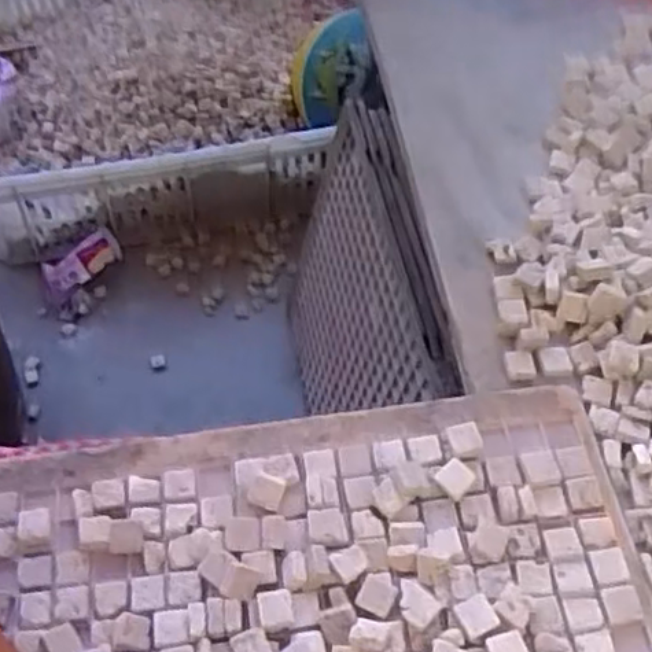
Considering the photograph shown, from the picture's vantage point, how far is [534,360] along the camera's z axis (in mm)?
489

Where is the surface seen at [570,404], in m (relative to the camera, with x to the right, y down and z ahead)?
(0.127, 0.041, 0.471)

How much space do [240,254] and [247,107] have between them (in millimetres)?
181

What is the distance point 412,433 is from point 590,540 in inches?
3.91

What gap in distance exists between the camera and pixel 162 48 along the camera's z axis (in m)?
1.079

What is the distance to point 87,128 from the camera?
106.7 centimetres

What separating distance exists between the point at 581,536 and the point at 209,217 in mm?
798

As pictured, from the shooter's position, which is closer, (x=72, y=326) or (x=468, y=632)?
(x=468, y=632)

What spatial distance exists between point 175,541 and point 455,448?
5.68 inches

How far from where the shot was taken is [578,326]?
49.6 centimetres

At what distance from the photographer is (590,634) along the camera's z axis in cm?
39.6

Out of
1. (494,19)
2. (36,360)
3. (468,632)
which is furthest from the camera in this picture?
(36,360)

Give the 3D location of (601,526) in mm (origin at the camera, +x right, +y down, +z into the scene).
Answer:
(131, 95, 429)

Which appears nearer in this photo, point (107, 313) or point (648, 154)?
point (648, 154)

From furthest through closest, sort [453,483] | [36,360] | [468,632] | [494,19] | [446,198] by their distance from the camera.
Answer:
[36,360], [494,19], [446,198], [453,483], [468,632]

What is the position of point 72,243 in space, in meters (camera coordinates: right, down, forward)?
(-0.312, -0.101, 1.087)

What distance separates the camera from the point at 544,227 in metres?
0.534

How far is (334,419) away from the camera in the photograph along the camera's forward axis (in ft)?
1.527

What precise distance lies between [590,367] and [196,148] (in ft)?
2.166

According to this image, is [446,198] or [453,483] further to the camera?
[446,198]

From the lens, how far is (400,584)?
40.9cm

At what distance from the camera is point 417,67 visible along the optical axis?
0.601m

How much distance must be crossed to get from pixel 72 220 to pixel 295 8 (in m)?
0.445
